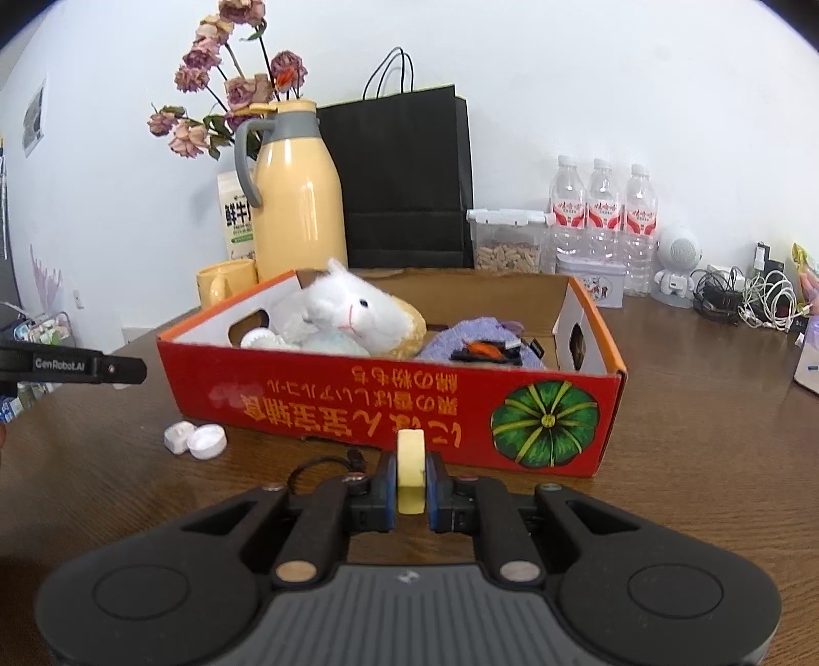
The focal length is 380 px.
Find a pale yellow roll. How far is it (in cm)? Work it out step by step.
Pixel: (411, 469)
Opposite edges: (411, 429), (411, 514)
Size in the image = 514 − 429 = 85 px
True size ≈ 2.8 cm
Distance = focal length × true size / size in the image = 380 × 2.8 / 85 = 12.5 cm
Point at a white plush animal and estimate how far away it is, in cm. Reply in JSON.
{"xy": [353, 313], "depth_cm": 25.3}
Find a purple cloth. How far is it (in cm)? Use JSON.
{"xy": [479, 330], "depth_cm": 32.1}
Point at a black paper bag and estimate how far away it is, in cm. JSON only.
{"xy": [405, 180], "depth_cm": 53.7}
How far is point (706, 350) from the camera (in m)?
0.358
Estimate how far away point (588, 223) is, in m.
0.532
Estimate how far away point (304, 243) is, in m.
0.488
